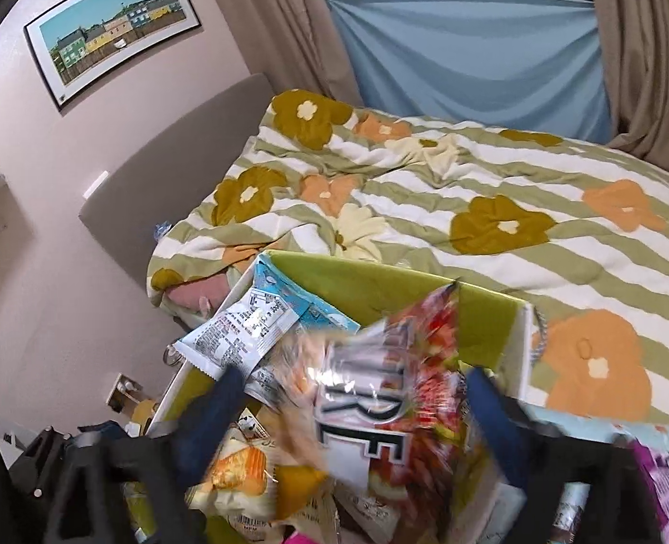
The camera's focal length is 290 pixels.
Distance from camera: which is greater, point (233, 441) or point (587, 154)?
Point (587, 154)

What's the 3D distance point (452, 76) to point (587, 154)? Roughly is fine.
~70cm

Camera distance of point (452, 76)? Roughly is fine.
~102cm

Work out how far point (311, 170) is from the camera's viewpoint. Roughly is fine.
~100cm

